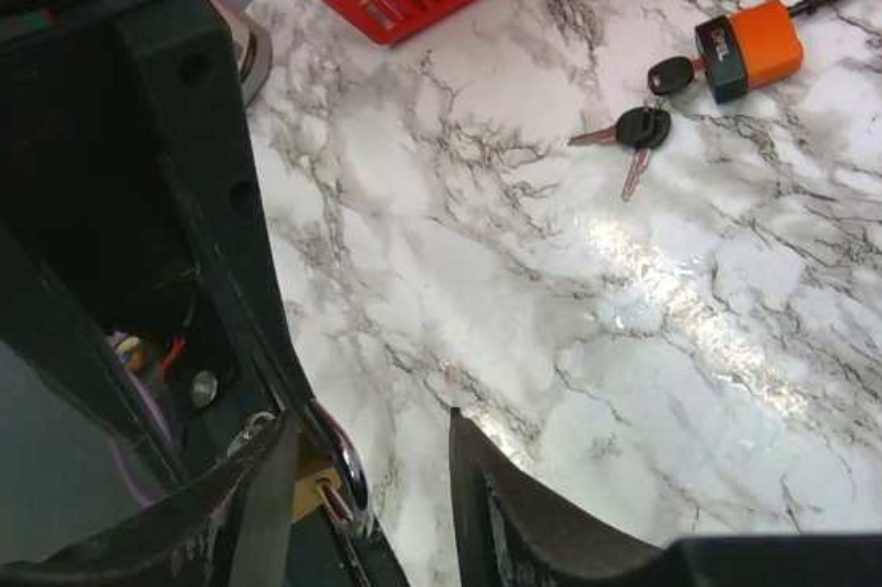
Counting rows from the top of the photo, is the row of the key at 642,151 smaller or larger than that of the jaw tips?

smaller

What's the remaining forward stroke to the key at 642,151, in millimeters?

236 millimeters

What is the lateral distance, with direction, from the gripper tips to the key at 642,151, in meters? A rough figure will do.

right 0.15 meters

